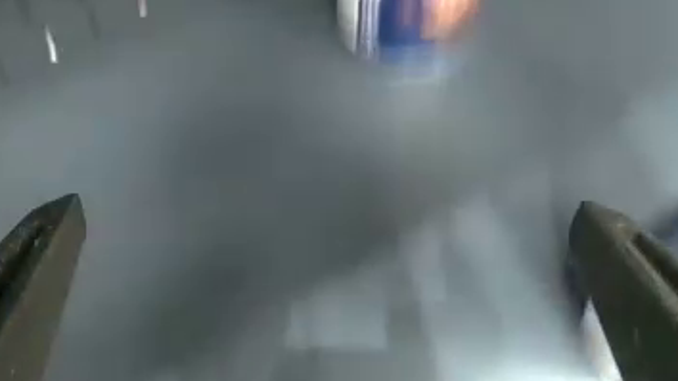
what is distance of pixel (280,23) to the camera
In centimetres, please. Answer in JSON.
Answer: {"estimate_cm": 29.5}
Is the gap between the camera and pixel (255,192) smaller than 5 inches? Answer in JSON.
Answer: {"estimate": false}
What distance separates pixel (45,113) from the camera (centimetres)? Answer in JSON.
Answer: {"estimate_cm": 27.2}
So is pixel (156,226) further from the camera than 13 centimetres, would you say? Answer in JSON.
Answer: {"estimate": true}
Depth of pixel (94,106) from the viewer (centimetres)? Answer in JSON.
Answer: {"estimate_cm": 27.4}
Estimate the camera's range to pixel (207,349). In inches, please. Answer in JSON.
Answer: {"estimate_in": 9.0}
